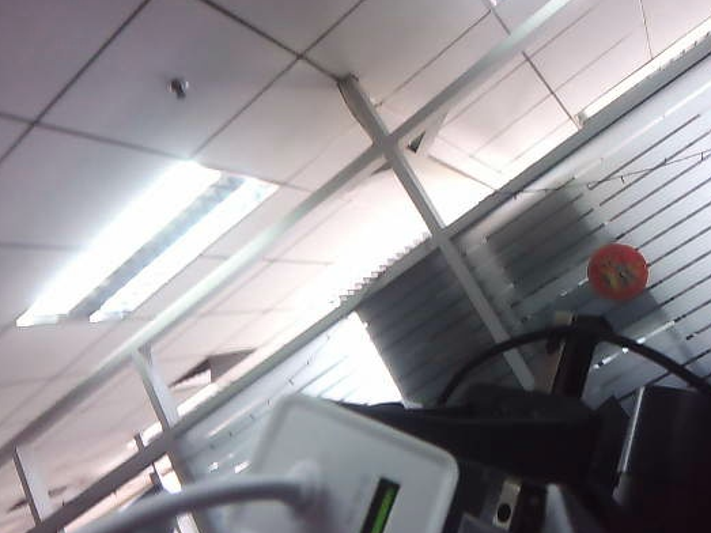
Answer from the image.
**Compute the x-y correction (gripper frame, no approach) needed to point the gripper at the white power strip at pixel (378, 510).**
0.001 meters right, 0.030 meters down

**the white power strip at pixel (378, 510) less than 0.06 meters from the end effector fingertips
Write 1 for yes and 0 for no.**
1

